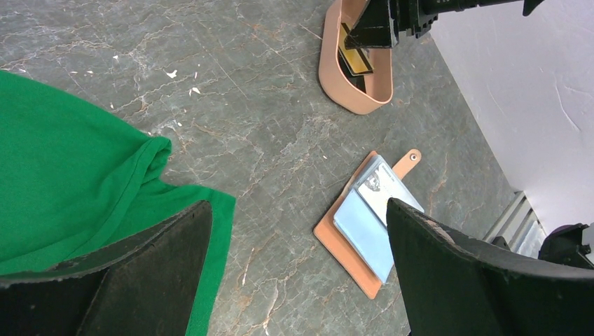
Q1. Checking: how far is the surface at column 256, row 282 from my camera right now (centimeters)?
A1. About 26.4 centimeters.

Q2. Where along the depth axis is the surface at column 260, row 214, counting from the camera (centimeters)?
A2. About 28.8 centimeters.

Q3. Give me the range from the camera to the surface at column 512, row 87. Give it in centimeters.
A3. About 62.1 centimeters.

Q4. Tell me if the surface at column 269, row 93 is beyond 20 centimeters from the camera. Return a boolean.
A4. True

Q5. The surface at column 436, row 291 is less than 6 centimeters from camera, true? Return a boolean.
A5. False

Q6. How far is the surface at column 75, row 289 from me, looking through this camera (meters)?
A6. About 0.059 meters.

